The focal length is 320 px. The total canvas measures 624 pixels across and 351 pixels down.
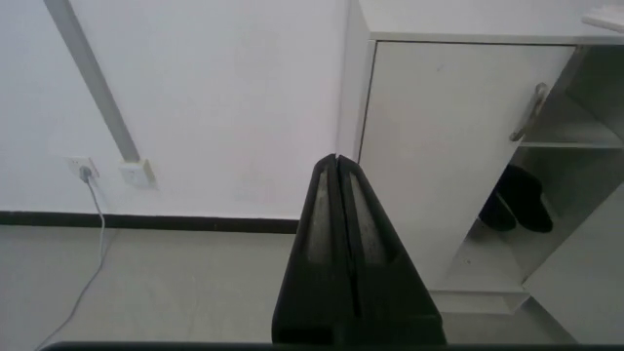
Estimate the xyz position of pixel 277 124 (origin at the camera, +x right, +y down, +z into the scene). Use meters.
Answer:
(-0.077, -0.128, 0.741)

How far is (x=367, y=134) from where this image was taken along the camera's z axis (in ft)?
1.393

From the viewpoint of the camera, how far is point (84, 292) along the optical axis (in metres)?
0.881

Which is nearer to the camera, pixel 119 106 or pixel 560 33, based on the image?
pixel 560 33

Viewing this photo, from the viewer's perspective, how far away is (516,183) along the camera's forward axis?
710 mm

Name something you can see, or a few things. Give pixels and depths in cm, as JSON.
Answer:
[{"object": "metal handle", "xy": [527, 111], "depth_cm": 40.8}]

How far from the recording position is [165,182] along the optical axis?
876 millimetres

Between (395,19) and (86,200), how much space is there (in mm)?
990

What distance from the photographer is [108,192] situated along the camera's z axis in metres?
0.914

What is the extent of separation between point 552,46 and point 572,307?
579 millimetres

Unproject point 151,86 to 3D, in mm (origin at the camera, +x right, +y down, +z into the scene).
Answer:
(-343, -201, 685)

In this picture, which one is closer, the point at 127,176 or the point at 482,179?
the point at 482,179

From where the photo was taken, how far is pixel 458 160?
1.527 ft

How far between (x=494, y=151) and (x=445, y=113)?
4.49 inches

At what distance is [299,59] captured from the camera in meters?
0.638

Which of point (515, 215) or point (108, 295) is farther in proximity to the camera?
point (108, 295)

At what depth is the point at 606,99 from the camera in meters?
0.567

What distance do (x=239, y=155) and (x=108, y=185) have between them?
0.407 metres
